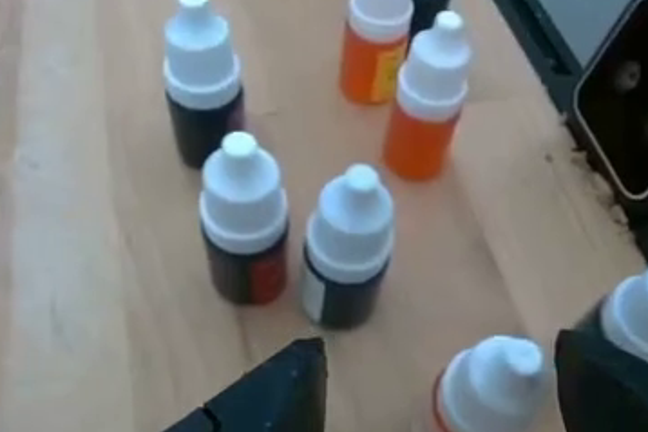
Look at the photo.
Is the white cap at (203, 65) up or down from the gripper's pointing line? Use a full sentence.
To aim directly at the white cap at (203, 65), the end effector must shift, in its own frame, up.

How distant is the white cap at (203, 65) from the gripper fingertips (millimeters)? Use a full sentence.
The white cap at (203, 65) sits 82 millimeters from the gripper's fingertips.

